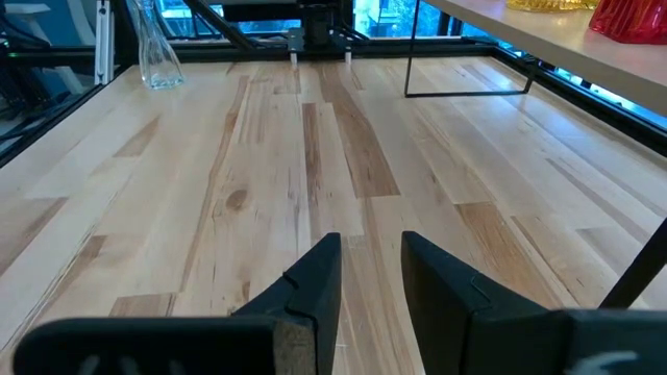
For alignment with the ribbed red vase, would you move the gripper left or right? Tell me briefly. Right, that's it.
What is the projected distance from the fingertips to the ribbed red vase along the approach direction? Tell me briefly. Something like 140 mm.
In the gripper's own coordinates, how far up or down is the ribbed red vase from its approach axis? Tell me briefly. Estimate: 81 mm up.
